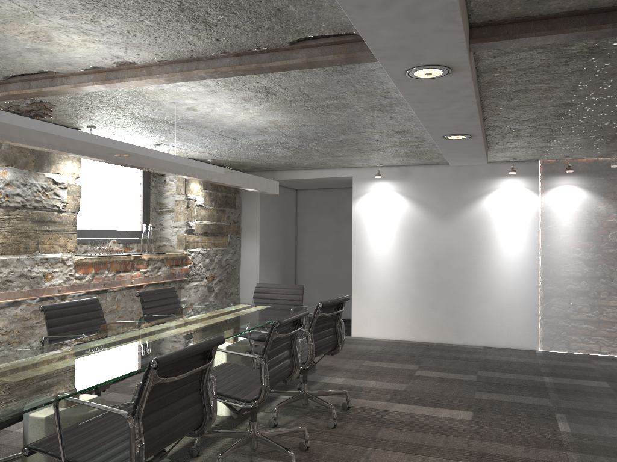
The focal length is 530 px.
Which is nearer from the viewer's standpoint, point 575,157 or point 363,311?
point 575,157

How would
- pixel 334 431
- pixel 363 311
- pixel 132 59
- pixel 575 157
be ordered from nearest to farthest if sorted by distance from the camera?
pixel 132 59 → pixel 575 157 → pixel 334 431 → pixel 363 311

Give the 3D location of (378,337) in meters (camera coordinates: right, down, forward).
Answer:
(0.87, 1.32, 6.64)

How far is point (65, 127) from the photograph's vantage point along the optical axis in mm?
2369

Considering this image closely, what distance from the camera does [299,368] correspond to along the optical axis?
3164mm

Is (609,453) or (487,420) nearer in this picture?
(609,453)

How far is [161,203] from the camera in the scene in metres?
6.14

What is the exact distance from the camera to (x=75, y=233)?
4463mm

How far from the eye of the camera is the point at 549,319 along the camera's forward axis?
15.5 ft

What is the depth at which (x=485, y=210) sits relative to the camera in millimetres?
6233

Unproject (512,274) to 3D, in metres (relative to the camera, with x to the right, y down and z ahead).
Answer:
(2.34, 0.49, 6.12)

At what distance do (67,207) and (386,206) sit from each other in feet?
12.2

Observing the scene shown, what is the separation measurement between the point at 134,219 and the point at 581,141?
14.7 ft

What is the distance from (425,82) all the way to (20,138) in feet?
5.93

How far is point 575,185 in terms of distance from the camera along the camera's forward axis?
122 inches

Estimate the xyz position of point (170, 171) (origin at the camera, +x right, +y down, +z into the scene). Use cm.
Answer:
(-81, -35, 312)

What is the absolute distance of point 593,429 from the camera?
2.44 metres

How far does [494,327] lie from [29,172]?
5016 mm

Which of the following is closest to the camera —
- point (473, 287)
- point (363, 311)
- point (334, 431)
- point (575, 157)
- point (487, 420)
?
point (575, 157)

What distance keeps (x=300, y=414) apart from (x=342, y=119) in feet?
7.15

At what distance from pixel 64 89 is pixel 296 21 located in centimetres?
149

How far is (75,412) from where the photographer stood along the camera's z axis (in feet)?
7.58

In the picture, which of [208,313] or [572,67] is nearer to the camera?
[572,67]
